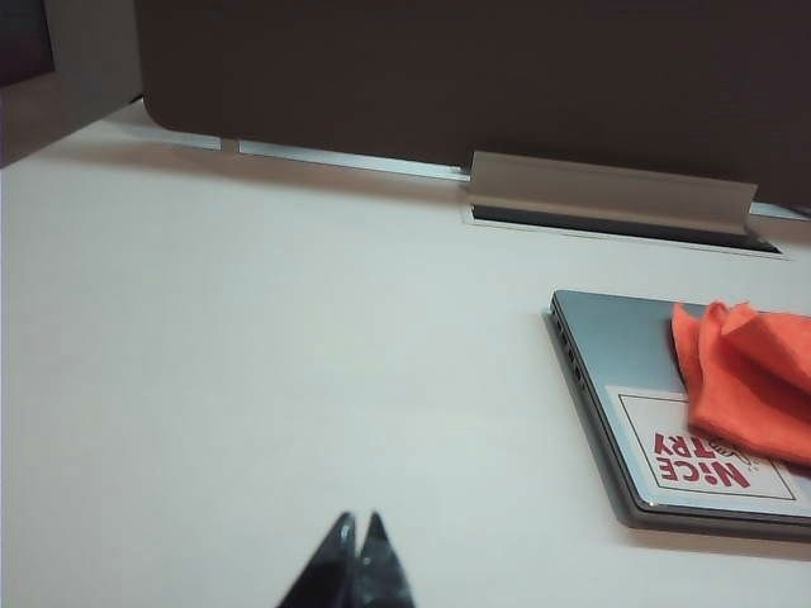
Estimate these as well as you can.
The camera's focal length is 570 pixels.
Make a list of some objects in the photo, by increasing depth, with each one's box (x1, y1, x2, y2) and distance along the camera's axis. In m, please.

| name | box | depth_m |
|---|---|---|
| gray laptop | [551, 290, 811, 541] | 0.315 |
| orange cloth | [672, 301, 811, 466] | 0.380 |

